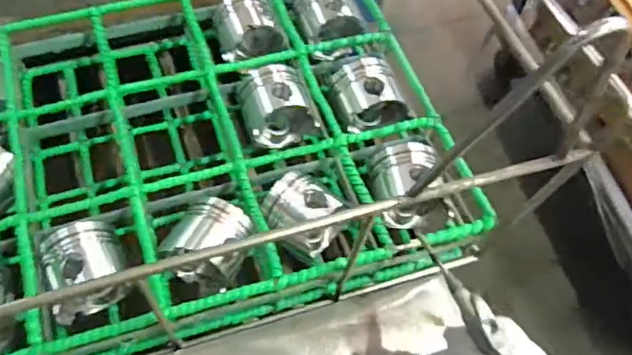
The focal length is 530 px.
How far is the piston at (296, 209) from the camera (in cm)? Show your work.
Endpoints: (270, 186), (333, 239)
True span ≈ 10.2 cm
Span in the image = sqrt((333 - 270)^2 + (239 - 186)^2) = 82 px
Distance = focal length * true span / span in the image = 530 * 10.2 / 82 = 65.9 cm
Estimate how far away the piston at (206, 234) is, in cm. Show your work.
Endpoints: (236, 205), (185, 282)
True span ≈ 11.5 cm
Span in the image = sqrt((236 - 185)^2 + (282 - 205)^2) = 92 px
Distance = focal length * true span / span in the image = 530 * 11.5 / 92 = 66.2 cm
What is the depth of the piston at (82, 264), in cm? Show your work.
Endpoints: (73, 221), (96, 314)
True span ≈ 11.3 cm
Span in the image = sqrt((96 - 73)^2 + (314 - 221)^2) = 96 px
Distance = focal length * true span / span in the image = 530 * 11.3 / 96 = 62.4 cm
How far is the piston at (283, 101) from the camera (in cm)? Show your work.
Endpoints: (262, 66), (289, 146)
True span ≈ 12.0 cm
Span in the image = sqrt((289 - 262)^2 + (146 - 66)^2) = 84 px
Distance = focal length * true span / span in the image = 530 * 12.0 / 84 = 75.7 cm
